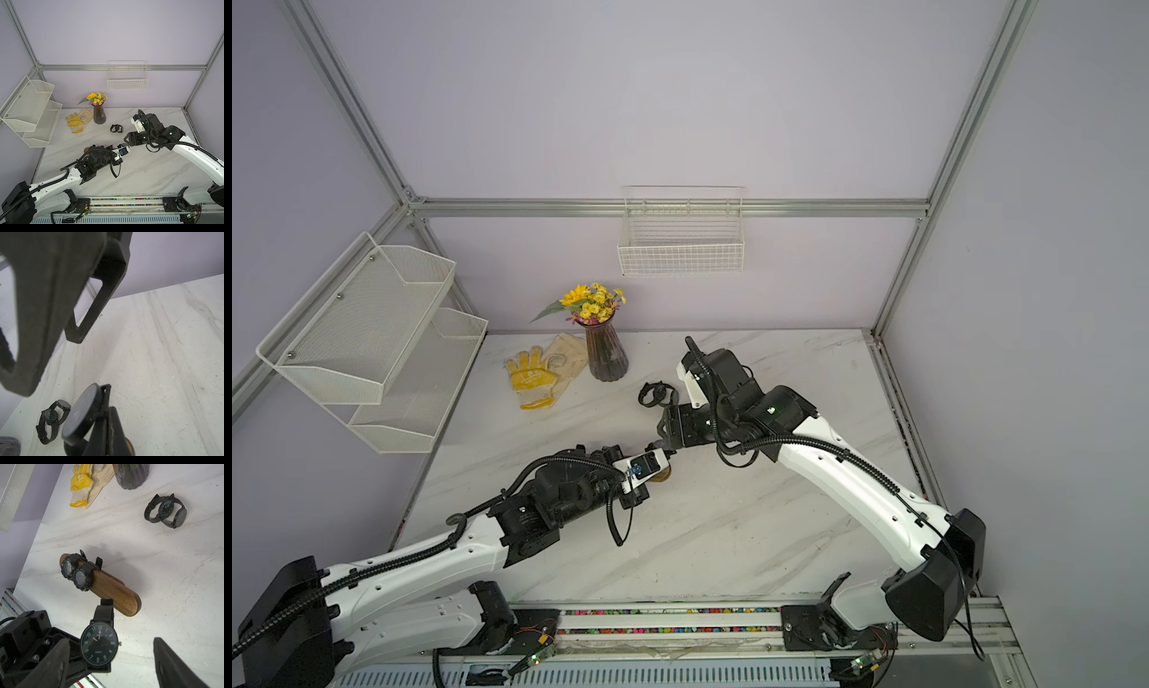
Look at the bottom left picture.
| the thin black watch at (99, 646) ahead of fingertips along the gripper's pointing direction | 2.3 cm |
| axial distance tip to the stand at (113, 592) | 16.7 cm |
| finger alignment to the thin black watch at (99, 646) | Left 1.1 cm / down 3.4 cm |
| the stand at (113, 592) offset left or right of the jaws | Right 0.6 cm |
